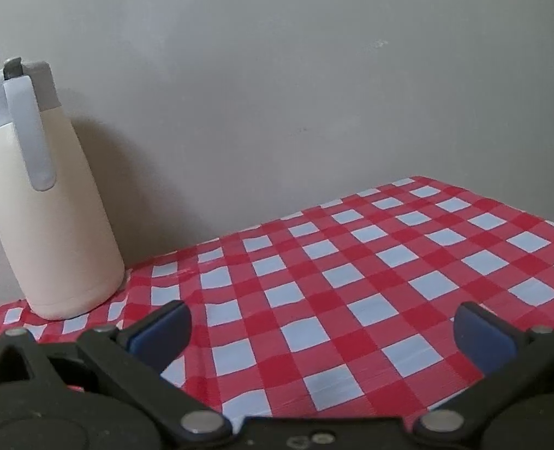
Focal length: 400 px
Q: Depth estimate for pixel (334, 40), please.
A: Maybe 49.1 cm.
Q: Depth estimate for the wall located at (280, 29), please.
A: Maybe 47.1 cm.
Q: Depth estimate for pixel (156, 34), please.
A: Maybe 43.5 cm.
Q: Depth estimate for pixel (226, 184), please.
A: Maybe 51.0 cm.
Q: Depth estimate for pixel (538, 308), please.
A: Maybe 23.2 cm.
